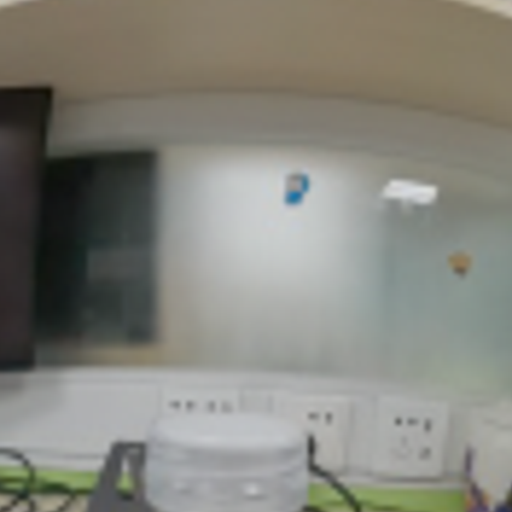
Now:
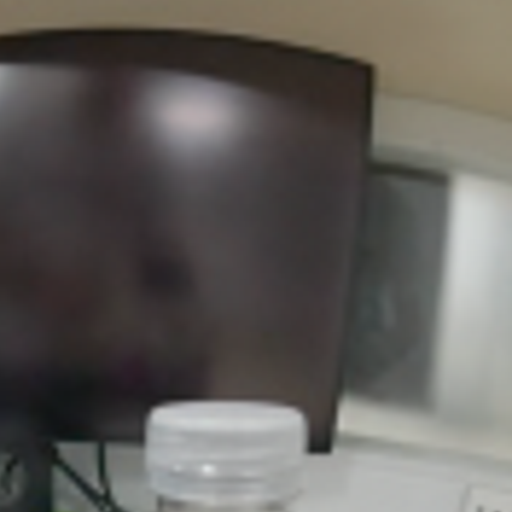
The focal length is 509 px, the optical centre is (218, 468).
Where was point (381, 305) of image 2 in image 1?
[83, 260]
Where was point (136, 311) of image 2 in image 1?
out of view
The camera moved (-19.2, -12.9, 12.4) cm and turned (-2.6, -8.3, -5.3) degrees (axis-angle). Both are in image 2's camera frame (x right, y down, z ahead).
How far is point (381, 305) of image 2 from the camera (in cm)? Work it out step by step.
Same point in image 1: (83, 260)
Lens distortion: too large to triangulate
Depth by eye ≈ 40.9 cm
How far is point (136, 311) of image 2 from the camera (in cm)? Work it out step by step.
Same point in image 1: out of view, so can't triangulate
Depth by eye ≈ 33.9 cm
